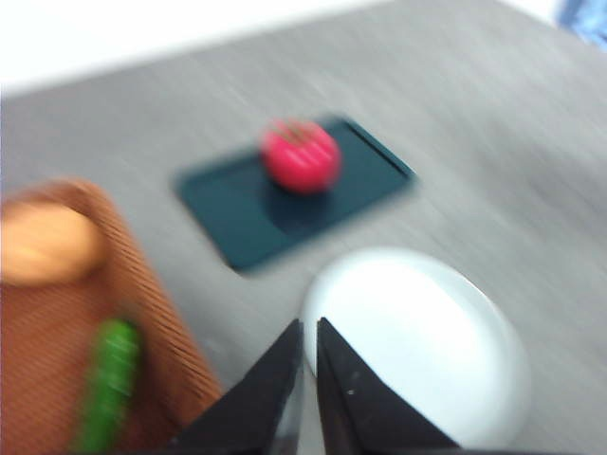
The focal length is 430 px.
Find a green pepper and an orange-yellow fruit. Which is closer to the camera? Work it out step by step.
Green pepper: at (109, 384), depth ≈ 32.1 cm
Orange-yellow fruit: at (47, 242), depth ≈ 36.6 cm
Depths: 32.1 < 36.6
Closer to the camera: green pepper
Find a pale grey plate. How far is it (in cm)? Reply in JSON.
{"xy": [417, 346], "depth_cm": 39.5}
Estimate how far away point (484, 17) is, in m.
0.907
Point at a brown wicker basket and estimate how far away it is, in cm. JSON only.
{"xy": [143, 314], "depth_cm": 34.4}
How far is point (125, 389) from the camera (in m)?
0.330
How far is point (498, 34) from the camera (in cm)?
85.8
